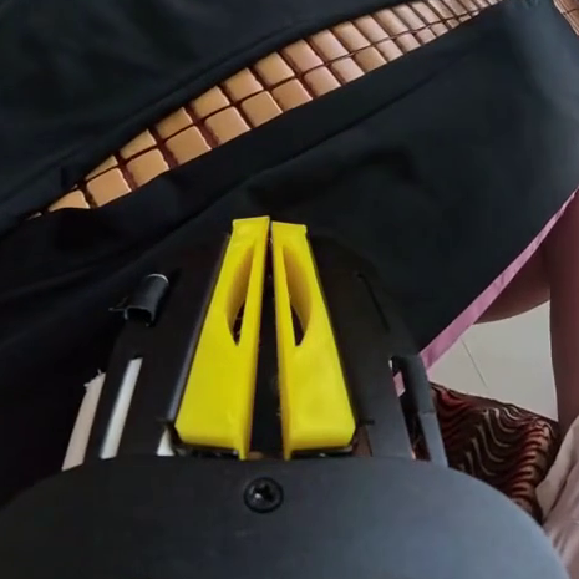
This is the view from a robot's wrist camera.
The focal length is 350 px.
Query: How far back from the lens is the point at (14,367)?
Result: 15.8 centimetres
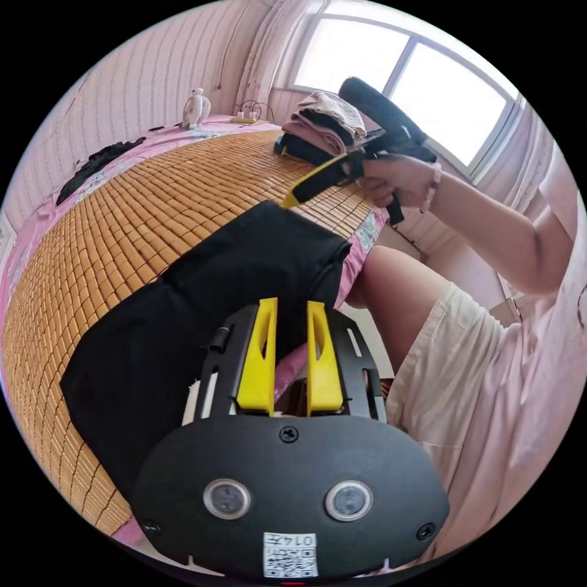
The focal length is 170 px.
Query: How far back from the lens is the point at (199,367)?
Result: 20.9 centimetres
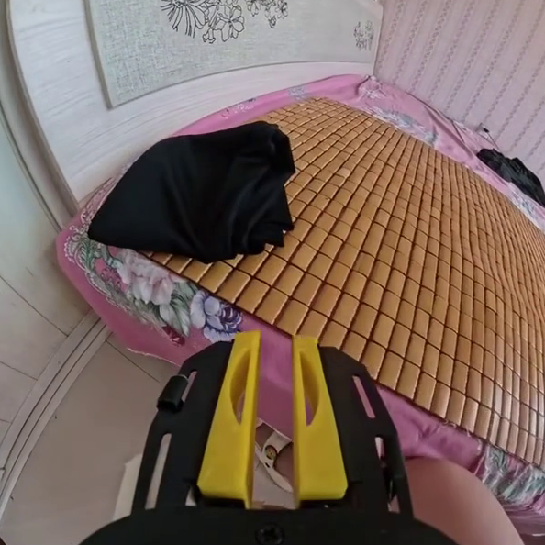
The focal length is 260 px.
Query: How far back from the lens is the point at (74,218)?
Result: 43.8 centimetres
